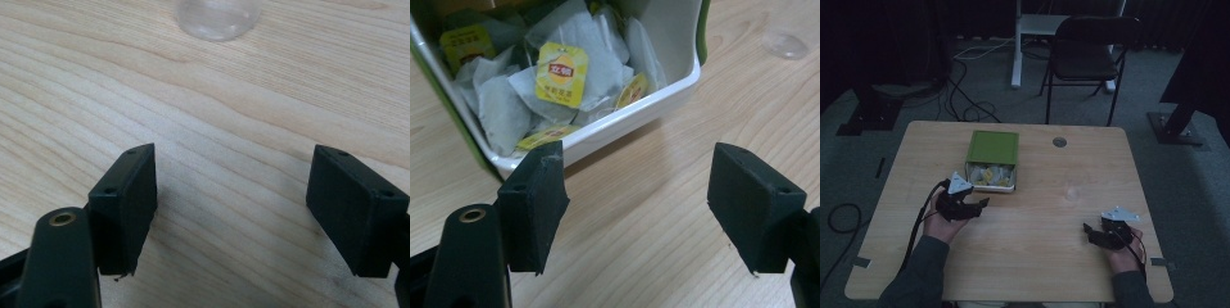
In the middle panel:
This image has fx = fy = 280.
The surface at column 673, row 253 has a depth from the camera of 173 mm.
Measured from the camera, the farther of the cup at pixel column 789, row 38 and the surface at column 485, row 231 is the cup at pixel column 789, row 38.
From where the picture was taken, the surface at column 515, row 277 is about 163 mm away.
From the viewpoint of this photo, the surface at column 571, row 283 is 163 mm away.
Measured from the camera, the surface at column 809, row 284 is 65 mm away.
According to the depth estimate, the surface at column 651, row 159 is 211 mm from the camera.
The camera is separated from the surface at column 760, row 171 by 81 mm.
